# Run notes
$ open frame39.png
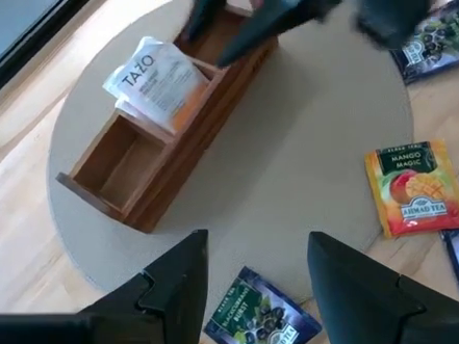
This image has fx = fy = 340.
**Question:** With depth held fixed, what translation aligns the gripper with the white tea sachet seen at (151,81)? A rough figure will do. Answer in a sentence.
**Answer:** In the plane normal to the approach direction, the tool must move to align with the white tea sachet seen at (151,81) by 0.08 metres left and 0.04 metres up.

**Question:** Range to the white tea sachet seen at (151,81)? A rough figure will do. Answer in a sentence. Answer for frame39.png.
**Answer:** The camera sees the white tea sachet seen at (151,81) at a depth of 0.30 metres.

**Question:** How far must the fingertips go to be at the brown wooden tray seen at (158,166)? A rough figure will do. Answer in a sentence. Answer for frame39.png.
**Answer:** From the fingertips, the distance to the brown wooden tray seen at (158,166) comes to 0.20 metres.

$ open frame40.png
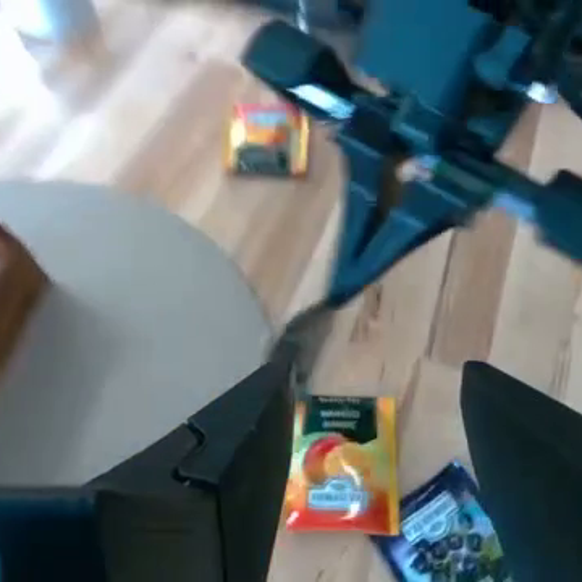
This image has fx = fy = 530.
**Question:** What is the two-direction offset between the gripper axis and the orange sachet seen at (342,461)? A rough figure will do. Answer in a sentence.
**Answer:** For the TCP to aim directly at the orange sachet seen at (342,461), the required in-plane correction is 0.01 metres left and 0.13 metres down.

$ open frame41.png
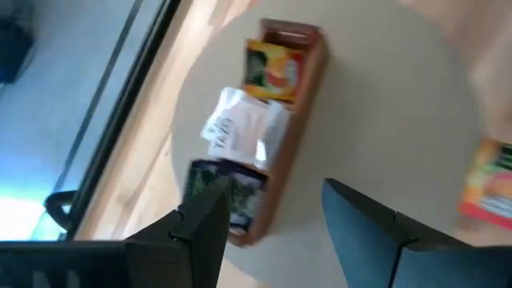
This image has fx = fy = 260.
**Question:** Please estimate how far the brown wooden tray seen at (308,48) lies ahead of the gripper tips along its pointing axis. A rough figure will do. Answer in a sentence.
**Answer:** Only counting the approach direction, the brown wooden tray seen at (308,48) is forward of the fingertip plane by 0.20 metres.

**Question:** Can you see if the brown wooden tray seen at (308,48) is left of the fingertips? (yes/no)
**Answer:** No.

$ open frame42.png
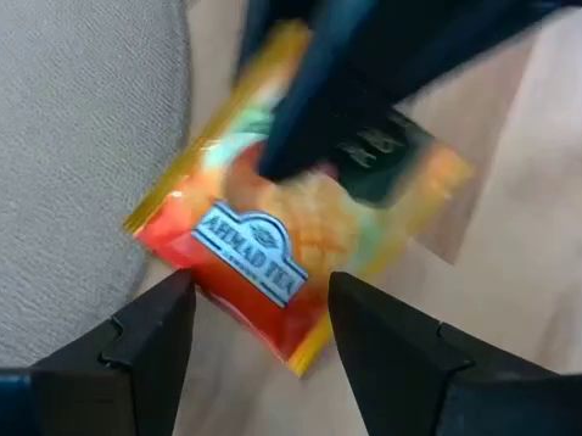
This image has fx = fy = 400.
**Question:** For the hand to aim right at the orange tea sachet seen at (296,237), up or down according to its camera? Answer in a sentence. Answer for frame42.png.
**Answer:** For the fingers to point right at the orange tea sachet seen at (296,237), the wrist-cam view says move up.

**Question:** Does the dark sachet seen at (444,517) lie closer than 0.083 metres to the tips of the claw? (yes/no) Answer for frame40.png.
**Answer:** No.

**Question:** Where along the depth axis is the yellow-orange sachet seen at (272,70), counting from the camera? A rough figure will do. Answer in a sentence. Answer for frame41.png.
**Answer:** The z-distance from the camera to the yellow-orange sachet seen at (272,70) is 0.28 metres.

